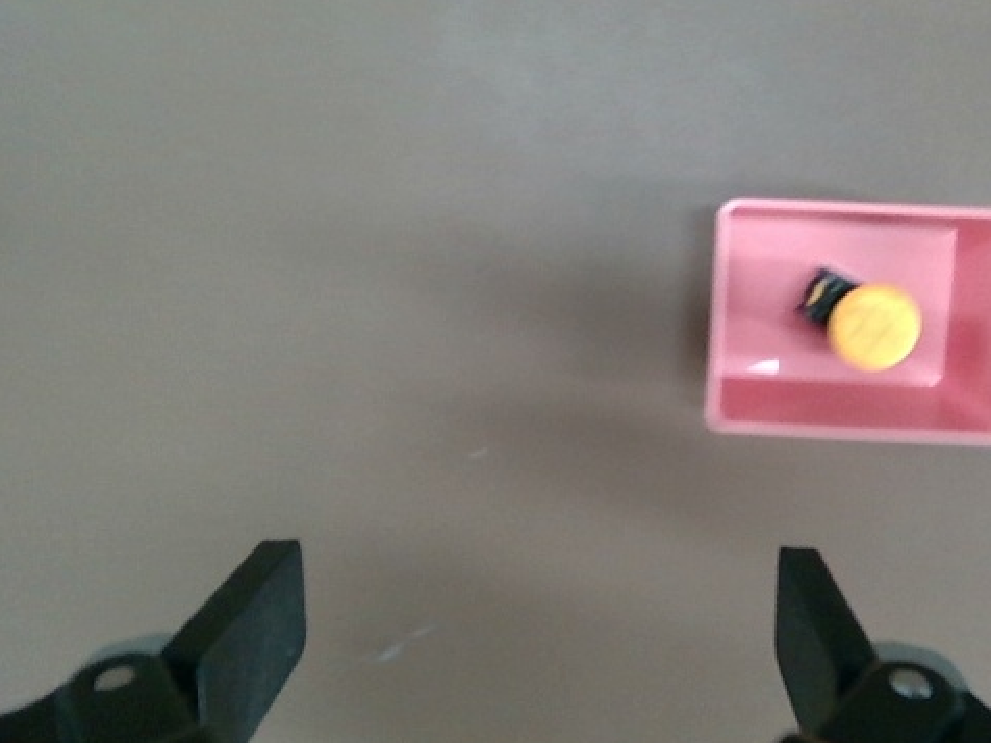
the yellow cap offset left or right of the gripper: 0.13 m to the right
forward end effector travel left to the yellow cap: 0.19 m
